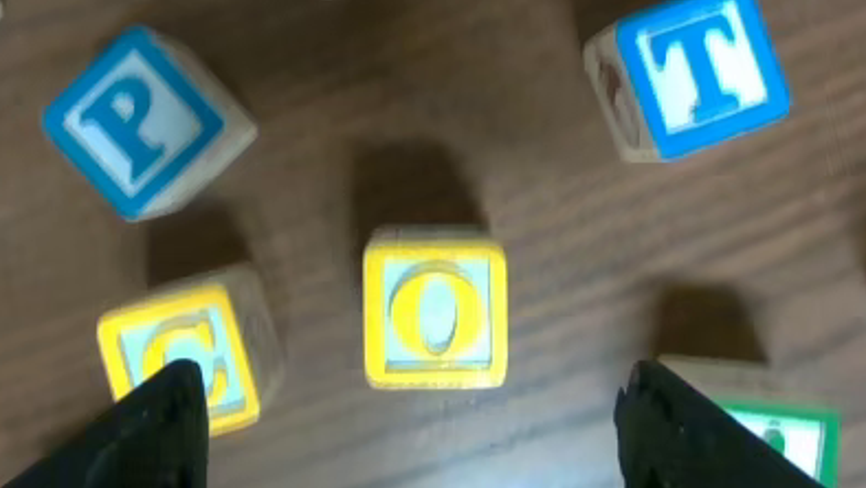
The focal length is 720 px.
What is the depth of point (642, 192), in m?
0.180
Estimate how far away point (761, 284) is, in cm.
17.9
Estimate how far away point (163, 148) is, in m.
0.151
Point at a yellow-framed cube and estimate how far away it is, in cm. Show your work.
Pixel: (434, 269)
Edges: (435, 231), (435, 387)
Span in pixels = 387 - 231 = 156 px
Real span ~ 3.3 cm
Depth = focal length * real span / span in pixels = 720 * 3.3 / 156 = 15.2 cm
